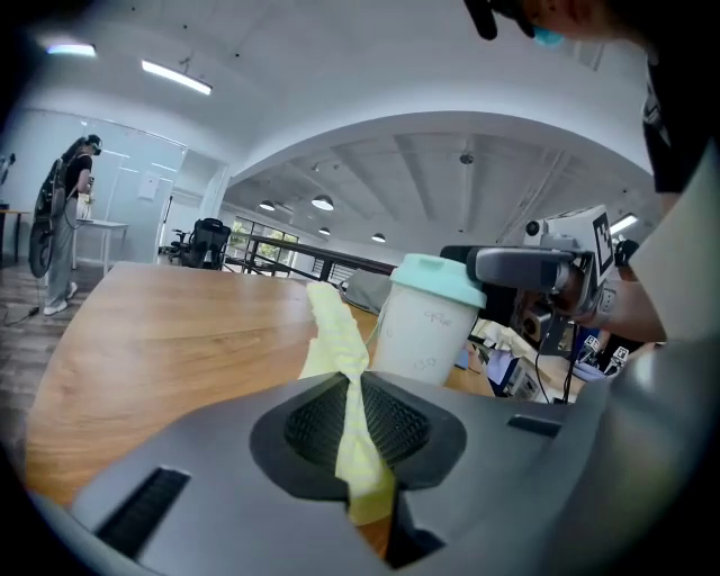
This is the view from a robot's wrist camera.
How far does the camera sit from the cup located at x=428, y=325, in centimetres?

The cup located at x=428, y=325 sits about 11.6 cm away.

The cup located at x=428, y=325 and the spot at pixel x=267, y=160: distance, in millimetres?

roughly 3052 mm

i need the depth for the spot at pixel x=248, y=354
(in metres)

Roughly 0.224 m from the viewpoint.

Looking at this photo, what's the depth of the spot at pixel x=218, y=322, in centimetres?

Roughly 27.5 cm from the viewpoint.

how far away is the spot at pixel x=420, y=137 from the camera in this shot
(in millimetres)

The depth is 2408 mm.

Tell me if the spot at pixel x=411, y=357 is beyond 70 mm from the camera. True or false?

True.

